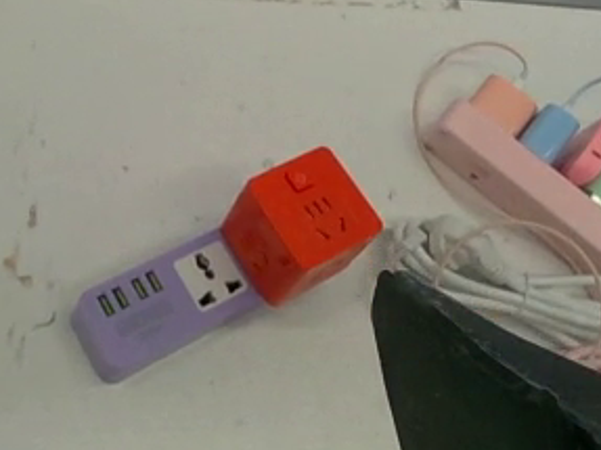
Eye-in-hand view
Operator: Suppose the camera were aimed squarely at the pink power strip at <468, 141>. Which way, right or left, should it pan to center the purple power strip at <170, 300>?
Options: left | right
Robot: left
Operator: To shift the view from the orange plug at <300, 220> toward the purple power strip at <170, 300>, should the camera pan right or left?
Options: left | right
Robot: left
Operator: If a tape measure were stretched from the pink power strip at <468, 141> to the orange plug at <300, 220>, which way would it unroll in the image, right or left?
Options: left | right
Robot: left
